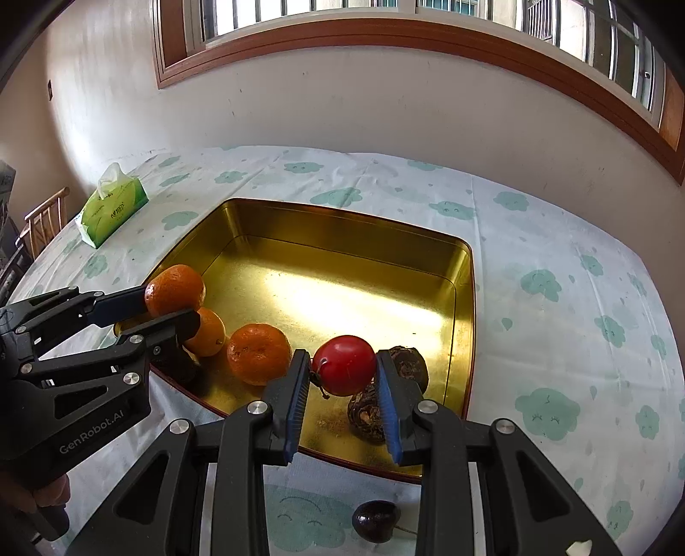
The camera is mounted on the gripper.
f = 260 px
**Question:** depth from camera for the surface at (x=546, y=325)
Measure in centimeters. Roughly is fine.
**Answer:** 20 cm.

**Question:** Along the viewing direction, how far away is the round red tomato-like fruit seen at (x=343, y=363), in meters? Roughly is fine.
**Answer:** 0.11 m.

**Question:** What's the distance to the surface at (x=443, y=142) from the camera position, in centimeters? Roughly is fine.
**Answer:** 46 cm.

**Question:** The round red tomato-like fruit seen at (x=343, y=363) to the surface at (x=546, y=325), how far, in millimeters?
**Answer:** 216 mm.

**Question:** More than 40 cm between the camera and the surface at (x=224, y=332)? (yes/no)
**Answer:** No.

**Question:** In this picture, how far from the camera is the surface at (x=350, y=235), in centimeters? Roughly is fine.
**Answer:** 24 cm.

